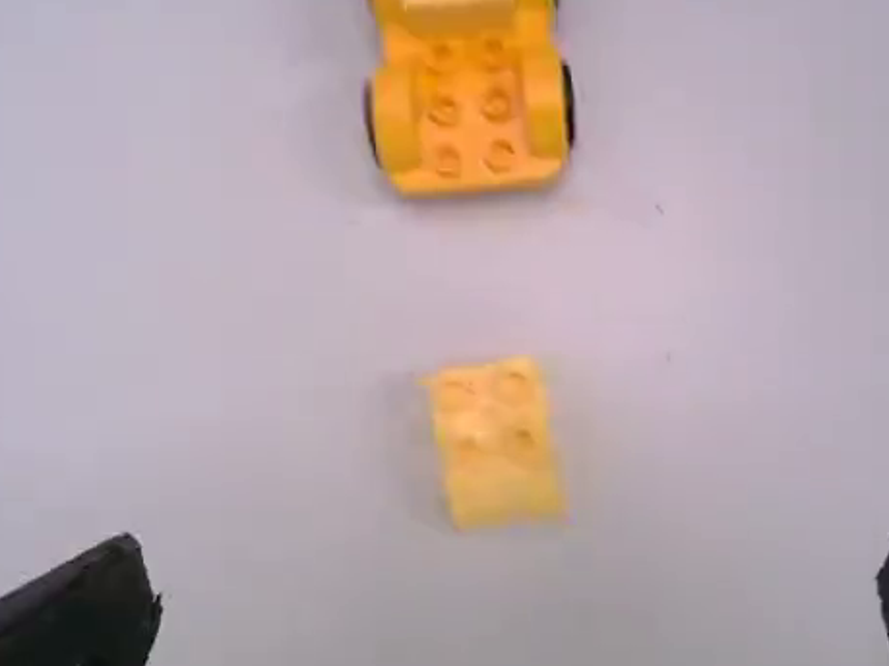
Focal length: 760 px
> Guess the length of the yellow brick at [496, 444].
Maybe 4.6 centimeters.
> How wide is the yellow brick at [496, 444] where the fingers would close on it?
My estimate is 3.3 centimeters.
